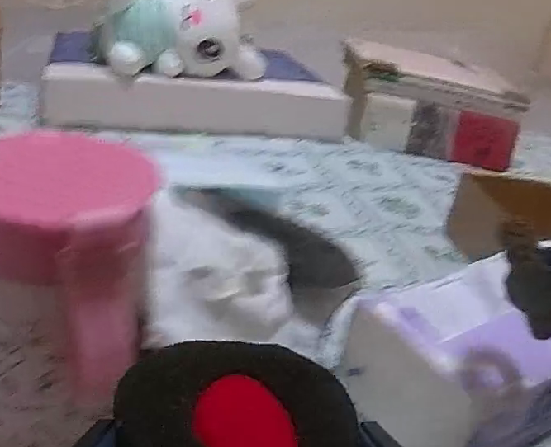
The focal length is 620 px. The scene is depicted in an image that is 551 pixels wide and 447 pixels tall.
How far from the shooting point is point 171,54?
66.2cm

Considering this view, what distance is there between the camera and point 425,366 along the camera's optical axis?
0.284 metres

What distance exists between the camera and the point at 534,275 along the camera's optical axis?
0.211 meters

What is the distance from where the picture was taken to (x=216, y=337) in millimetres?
269

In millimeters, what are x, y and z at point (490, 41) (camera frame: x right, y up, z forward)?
(669, 576, 1787)

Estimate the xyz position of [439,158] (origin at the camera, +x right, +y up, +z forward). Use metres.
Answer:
(0.217, 0.088, 0.794)

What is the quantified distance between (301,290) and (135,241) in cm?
13.3

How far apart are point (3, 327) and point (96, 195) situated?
65 mm

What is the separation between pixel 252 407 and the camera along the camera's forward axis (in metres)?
0.146

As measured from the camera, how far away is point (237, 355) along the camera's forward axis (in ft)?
0.544

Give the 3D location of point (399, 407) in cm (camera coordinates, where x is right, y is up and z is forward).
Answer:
(6.4, -9.3, 30.0)

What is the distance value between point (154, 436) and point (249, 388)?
30mm

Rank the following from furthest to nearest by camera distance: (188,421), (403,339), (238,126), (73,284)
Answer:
(238,126) → (403,339) → (73,284) → (188,421)

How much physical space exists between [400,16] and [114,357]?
1629 mm

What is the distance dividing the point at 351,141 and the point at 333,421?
2.081ft

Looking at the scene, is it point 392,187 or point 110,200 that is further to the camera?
point 392,187

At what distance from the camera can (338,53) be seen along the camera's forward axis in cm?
132.3

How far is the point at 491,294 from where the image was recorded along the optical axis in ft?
1.078

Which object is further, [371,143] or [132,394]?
[371,143]

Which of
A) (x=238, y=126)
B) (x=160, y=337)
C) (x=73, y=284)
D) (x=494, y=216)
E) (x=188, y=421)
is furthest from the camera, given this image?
(x=238, y=126)

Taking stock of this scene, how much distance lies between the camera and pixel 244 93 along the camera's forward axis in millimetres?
687

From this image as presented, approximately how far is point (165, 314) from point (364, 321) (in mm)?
118

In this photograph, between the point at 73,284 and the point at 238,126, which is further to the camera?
the point at 238,126
